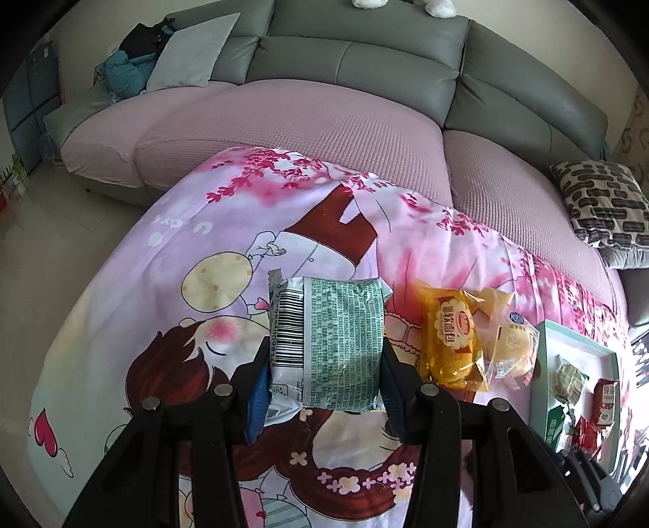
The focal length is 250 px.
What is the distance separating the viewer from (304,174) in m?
0.319

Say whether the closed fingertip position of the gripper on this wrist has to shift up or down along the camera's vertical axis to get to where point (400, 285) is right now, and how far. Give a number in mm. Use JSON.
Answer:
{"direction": "up", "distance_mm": 29}

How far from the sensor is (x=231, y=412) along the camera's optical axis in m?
0.069

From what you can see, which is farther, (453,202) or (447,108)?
(447,108)

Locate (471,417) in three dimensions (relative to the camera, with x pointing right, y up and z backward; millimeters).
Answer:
(50, -47, -65)

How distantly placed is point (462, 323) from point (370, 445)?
119 millimetres

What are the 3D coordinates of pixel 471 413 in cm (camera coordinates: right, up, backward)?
(5.2, -4.6, -6.6)

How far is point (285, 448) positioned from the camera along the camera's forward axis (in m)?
0.152

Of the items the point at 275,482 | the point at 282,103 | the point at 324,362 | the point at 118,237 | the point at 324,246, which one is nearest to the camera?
the point at 324,362

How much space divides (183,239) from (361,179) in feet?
0.786

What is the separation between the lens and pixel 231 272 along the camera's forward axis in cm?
21.4

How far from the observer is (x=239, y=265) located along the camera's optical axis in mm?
218

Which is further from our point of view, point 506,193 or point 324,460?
point 506,193

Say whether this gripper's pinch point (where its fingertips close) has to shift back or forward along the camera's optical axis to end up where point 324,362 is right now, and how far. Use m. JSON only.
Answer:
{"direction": "back", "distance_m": 0.033}

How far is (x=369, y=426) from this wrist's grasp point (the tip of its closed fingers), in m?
0.096

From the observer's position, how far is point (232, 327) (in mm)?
191

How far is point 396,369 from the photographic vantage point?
9.0 centimetres

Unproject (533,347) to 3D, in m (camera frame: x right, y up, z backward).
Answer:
(0.194, -0.062, -0.163)

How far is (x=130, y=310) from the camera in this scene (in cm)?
18.1

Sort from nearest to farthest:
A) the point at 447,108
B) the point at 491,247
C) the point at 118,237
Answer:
the point at 491,247
the point at 447,108
the point at 118,237

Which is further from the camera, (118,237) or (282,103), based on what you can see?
(118,237)

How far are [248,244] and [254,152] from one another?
7.67 inches

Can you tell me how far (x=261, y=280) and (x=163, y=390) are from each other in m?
0.128

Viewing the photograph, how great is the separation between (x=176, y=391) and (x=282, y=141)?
40.7 cm

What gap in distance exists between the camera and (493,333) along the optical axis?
6.58 inches

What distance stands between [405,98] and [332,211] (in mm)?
700

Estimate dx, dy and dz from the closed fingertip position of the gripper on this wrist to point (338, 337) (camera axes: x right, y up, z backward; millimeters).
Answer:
(6, 11, 28)
